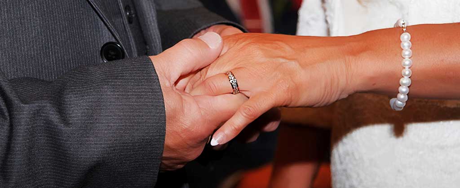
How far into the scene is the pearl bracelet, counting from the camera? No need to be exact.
About 19 inches.
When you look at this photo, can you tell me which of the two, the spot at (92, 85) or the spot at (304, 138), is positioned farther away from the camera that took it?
The spot at (304, 138).
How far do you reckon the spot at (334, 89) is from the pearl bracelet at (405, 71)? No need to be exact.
About 2 inches.
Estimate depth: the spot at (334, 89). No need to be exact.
About 20 inches.
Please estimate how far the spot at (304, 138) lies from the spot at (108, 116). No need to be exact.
About 10 inches.
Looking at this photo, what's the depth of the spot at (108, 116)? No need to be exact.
About 19 inches.
